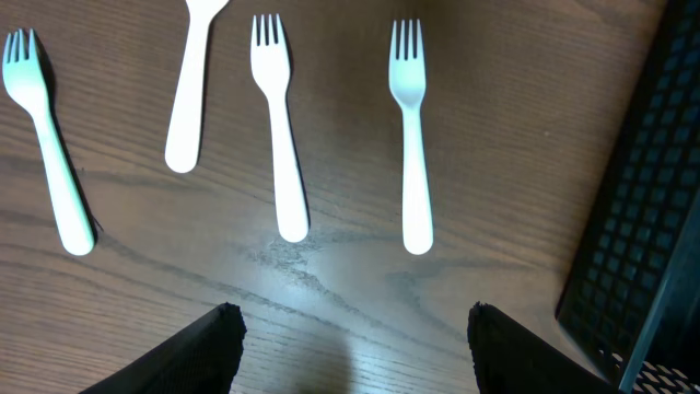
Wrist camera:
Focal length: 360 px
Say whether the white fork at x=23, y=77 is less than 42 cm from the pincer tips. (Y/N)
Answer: Y
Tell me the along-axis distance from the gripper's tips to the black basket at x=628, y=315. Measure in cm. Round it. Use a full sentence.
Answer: For the fingertips to be even with the black basket at x=628, y=315, the arm must advance 8 cm.
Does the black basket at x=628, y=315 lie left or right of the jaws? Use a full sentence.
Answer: In the photo, the black basket at x=628, y=315 is found to the right of the gripper.
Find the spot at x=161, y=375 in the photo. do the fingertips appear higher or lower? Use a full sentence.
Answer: In the photo, the fingertips appear higher than the spot at x=161, y=375.
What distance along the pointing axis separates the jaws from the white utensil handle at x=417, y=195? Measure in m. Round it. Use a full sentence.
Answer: Ignoring sideways offset, the white utensil handle at x=417, y=195 is ahead of the fingertips along the tool axis by 0.16 m.
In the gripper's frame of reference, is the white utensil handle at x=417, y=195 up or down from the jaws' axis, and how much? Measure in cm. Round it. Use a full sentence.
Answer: The gripper's vertical error to the white utensil handle at x=417, y=195, expressed in its own frame, is 4 cm down.
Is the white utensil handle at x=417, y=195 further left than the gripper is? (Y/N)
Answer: N
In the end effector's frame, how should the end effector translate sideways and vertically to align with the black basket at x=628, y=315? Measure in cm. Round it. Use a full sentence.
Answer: Aligning the claw with the black basket at x=628, y=315 in the gripper's own frame takes 16 cm right and 8 cm down.
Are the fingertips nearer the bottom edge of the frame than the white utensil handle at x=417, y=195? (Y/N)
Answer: Y.
